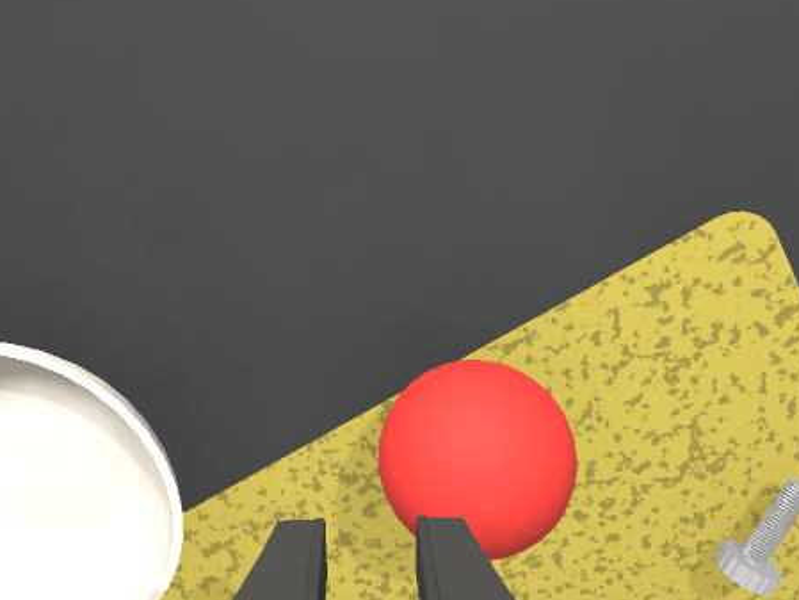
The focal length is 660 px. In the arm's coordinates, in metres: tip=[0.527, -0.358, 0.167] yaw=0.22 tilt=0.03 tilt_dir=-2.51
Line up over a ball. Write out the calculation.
Ball: pixel (479, 454)
Going straight down, the gripper lands at: (375, 354)
Offset right in the image ≈ 0.026 m
Offset up in the image ≈ -0.006 m
Image right, in the arm's axes = (cos(yaw), sin(yaw)) = (cos(0.22), sin(0.22)) = (0.976, 0.218)
Image up, in the arm's axes = (-sin(yaw), cos(yaw)) = (-0.218, 0.976)
Move = offset right * image right + offset up * image up = 0.026 * (0.976, 0.218) + (-0.006) * (-0.218, 0.976) = (0.027, 0.000) m
New position = tip + move = (0.527, -0.358) + (0.027, 0.000) = (0.554, -0.358) m
Distance to move = sqrt(0.027^2 + 0.000^2) = 0.027 m
Already lined up (within 0.02 m)? 0.027 >= 0.02, so no
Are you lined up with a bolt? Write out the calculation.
Bolt: pixel (758, 547)
Going straight down, the gripper lands at: (375, 354)
Offset right in the image ≈ 0.127 m
Offset up in the image ≈ -0.065 m
Image right, in the arm's axes = (cos(yaw), sin(yaw)) = (cos(0.22), sin(0.22)) = (0.976, 0.218)
Image up, in the arm's axes = (-sin(yaw), cos(yaw)) = (-0.218, 0.976)
Move = offset right * image right + offset up * image up = 0.127 * (0.976, 0.218) + (-0.065) * (-0.218, 0.976) = (0.138, -0.036) m
New position = tip + move = (0.527, -0.358) + (0.138, -0.036) = (0.665, -0.394) m
Distance to move = sqrt(0.138^2 + (-0.036)^2) = 0.143 m
Lined up (within 0.02 m)? 0.143 >= 0.02, so no
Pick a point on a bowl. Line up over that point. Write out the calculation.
Bowl: pixel (0, 497)
Going straight down, the gripper lands at: (375, 354)
Offset right in the image ≈ -0.131 m
Offset up in the image ≈ -0.050 m
Image right, in the arm's axes = (cos(yaw), sin(yaw)) = (cos(0.22), sin(0.22)) = (0.976, 0.218)
Image up, in the arm's axes = (-sin(yaw), cos(yaw)) = (-0.218, 0.976)
Move = offset right * image right + offset up * image up = -0.131 * (0.976, 0.218) + (-0.050) * (-0.218, 0.976) = (-0.117, -0.077) m
New position = tip + move = (0.527, -0.358) + (-0.117, -0.077) = (0.410, -0.435) m
Distance to move = sqrt((-0.117)^2 + (-0.077)^2) = 0.140 m
Already lined up (within 0.02 m)? 0.140 >= 0.02, so no
